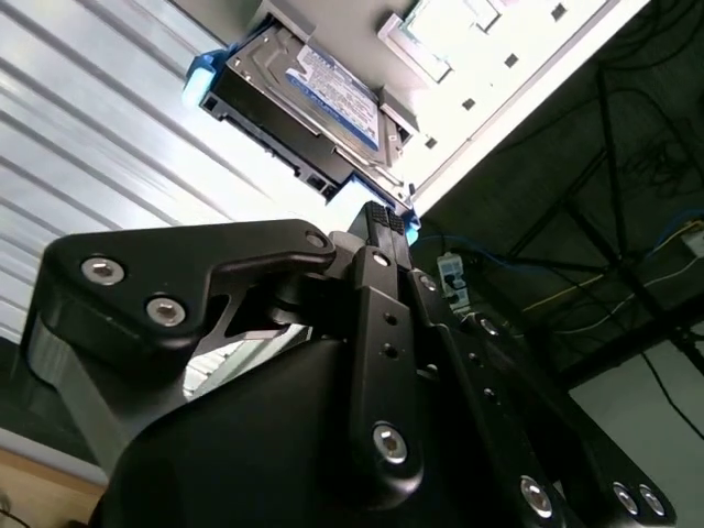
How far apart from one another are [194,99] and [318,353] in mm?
127

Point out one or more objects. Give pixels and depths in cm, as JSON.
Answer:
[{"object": "disk", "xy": [314, 92], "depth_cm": 21.4}]

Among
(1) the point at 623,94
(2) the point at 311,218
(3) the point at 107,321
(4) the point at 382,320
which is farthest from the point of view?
(1) the point at 623,94

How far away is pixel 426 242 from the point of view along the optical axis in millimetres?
1350

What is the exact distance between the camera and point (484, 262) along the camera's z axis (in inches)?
54.02

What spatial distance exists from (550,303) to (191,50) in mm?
1418

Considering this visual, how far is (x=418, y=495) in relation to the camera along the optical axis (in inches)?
2.61

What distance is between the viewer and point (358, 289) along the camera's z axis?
0.103m

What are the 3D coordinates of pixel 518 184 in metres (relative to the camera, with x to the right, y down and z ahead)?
(0.477, -0.220, 1.232)

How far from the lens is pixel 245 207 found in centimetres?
37.9

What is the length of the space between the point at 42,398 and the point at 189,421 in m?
0.039

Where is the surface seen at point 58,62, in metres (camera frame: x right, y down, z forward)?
(-0.213, -0.146, 0.314)

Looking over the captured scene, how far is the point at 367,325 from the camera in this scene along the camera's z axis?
3.46 inches

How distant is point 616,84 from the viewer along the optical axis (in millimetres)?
1086

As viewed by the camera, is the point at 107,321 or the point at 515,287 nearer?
the point at 107,321

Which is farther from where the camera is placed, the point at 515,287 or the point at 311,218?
the point at 515,287

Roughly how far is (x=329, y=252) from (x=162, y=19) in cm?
27.7

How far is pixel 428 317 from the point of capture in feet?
0.363
